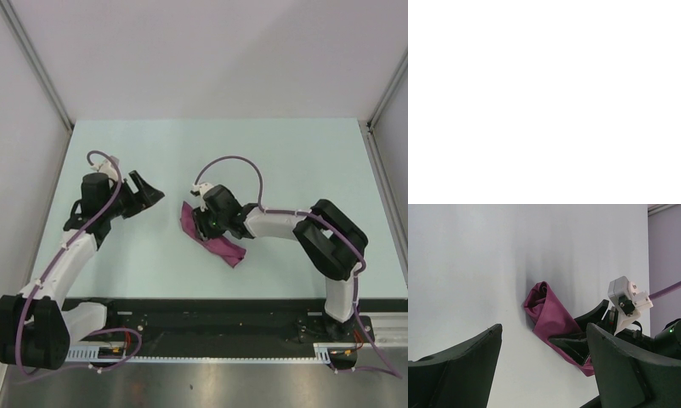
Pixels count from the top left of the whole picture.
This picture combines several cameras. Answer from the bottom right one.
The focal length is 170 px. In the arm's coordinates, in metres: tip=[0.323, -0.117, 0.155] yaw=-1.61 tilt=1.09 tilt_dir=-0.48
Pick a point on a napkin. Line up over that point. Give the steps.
Napkin: pixel (546, 310)
Going straight down, the gripper lands at: (487, 320)
Offset right in the picture ≈ 0.087 m
Offset up in the picture ≈ 0.015 m
Picture right, in the arm's axes = (cos(yaw), sin(yaw)) = (cos(-1.61), sin(-1.61)) = (-0.039, -0.999)
Picture up, in the arm's axes = (-sin(yaw), cos(yaw)) = (0.999, -0.039)
Move = offset right × picture right + offset up × picture up = 0.087 × (-0.039, -0.999) + 0.015 × (0.999, -0.039) = (0.012, -0.087) m
Target = tip + move = (0.323, -0.117) + (0.012, -0.087) = (0.335, -0.204) m
Distance to move = √(0.012² + (-0.087)²) = 0.088 m
Lined up already (within 0.02 m)? 0.088 ≥ 0.02, so no
